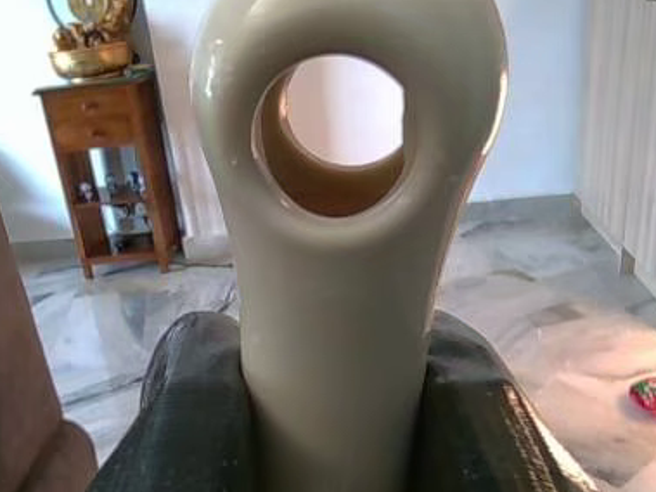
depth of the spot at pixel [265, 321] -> 7.1 centimetres
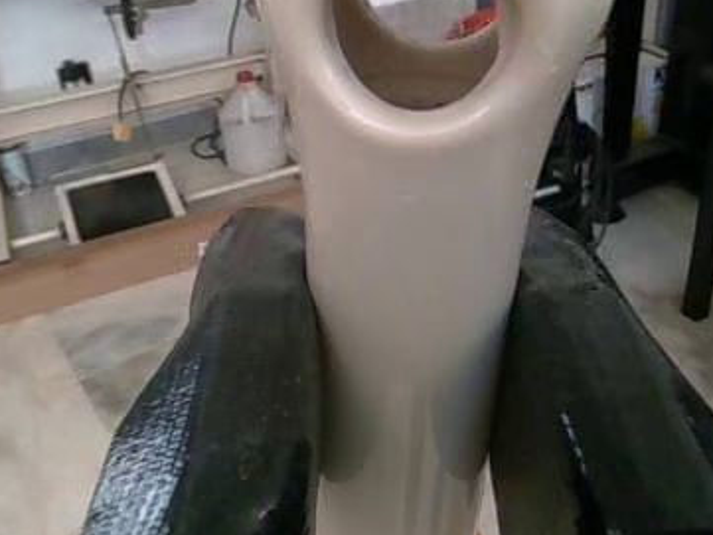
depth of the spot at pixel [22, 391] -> 126.4 centimetres
